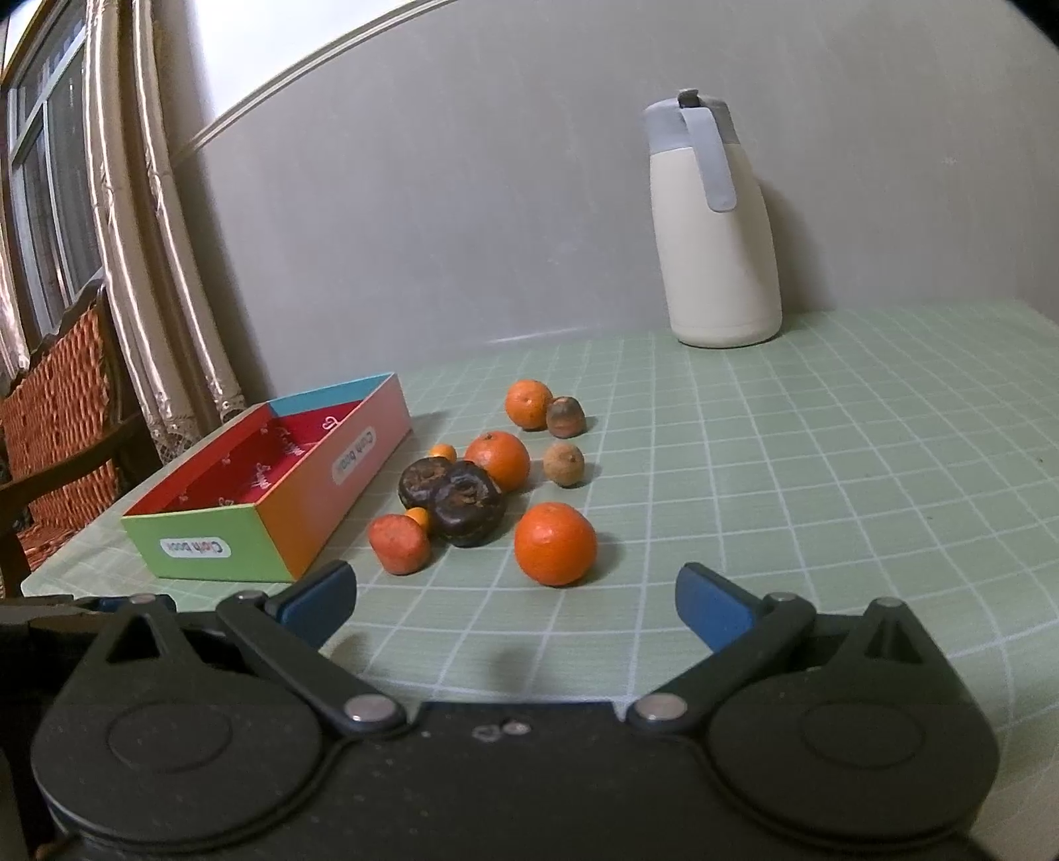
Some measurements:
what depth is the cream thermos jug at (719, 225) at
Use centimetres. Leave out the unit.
42
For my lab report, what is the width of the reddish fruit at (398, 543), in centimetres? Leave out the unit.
3
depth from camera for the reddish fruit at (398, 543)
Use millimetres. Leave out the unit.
265
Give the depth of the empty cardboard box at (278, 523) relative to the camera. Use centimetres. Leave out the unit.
27
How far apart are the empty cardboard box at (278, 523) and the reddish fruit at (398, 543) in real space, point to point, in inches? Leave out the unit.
3
